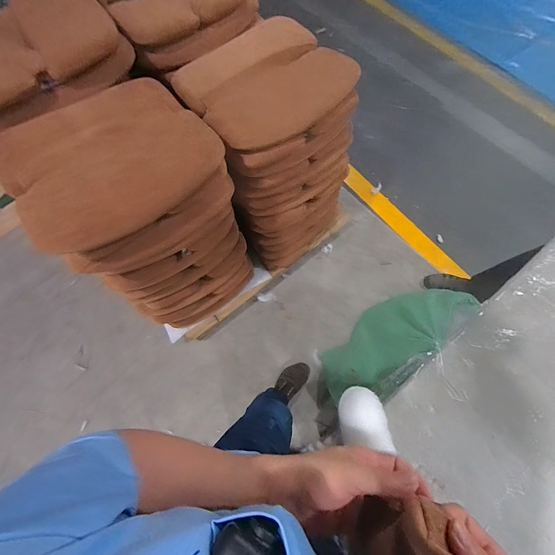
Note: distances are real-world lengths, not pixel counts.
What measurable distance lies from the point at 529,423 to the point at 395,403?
0.251 m

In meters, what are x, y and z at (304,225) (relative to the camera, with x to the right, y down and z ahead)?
(0.115, -0.227, 1.225)

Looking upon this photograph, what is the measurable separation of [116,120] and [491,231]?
1.711 meters

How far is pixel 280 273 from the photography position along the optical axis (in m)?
1.465

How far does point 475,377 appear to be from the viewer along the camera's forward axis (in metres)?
0.593

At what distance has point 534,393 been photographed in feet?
1.899

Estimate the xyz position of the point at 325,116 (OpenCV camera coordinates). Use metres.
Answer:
(0.134, -0.450, 0.783)

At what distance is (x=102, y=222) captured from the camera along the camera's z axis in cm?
59.5

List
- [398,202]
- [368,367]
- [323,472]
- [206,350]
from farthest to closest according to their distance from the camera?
[398,202] → [206,350] → [368,367] → [323,472]

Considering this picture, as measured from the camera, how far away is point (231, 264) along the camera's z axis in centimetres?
108.9

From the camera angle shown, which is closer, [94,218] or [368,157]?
[94,218]

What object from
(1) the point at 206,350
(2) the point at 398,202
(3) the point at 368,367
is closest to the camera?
(3) the point at 368,367

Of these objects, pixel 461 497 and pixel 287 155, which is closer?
pixel 461 497

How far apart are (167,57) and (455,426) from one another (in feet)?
3.929

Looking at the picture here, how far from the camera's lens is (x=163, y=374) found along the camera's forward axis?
135.5 cm

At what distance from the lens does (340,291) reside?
1.427m

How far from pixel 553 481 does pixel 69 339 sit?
1.770m

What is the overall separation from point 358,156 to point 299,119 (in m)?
1.063

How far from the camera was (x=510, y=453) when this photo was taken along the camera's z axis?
1.791ft

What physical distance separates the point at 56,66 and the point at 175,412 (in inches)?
49.73

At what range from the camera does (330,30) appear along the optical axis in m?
2.126

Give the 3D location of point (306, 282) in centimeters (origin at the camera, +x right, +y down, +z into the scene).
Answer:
(15.2, 2.6, 147.8)
